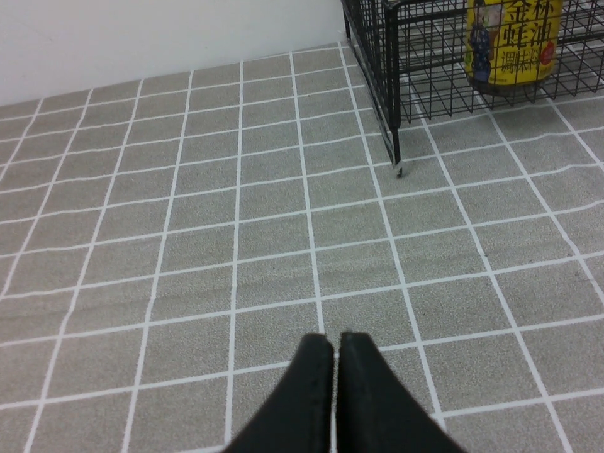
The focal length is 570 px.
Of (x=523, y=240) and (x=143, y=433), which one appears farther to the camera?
(x=523, y=240)

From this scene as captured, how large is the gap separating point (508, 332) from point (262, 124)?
0.277 meters

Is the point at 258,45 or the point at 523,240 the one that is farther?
the point at 258,45

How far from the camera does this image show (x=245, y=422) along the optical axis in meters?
0.278

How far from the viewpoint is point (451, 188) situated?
1.278 feet

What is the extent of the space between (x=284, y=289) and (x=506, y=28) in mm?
241

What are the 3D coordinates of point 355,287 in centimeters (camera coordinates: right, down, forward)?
(3.1, 3.6, 33.3)

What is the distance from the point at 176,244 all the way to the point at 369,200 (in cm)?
13.5

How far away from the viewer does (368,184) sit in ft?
1.331

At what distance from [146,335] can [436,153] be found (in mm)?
241

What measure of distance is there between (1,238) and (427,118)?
1.094 feet

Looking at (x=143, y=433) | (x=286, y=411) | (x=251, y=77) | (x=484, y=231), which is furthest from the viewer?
(x=251, y=77)

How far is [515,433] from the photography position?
254mm

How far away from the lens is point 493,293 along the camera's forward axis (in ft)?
1.037

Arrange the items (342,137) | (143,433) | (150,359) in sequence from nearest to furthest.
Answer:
1. (143,433)
2. (150,359)
3. (342,137)

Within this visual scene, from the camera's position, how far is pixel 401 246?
0.354m

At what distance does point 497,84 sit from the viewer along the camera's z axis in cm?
42.9

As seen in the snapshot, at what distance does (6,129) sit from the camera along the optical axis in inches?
21.51

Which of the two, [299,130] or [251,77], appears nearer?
[299,130]

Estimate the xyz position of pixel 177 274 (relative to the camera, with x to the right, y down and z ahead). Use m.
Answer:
(-0.079, 0.031, 0.363)

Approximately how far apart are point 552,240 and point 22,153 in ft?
1.428

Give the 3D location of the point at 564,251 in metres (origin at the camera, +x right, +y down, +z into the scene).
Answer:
(0.156, 0.015, 0.332)

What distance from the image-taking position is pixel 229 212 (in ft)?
1.322
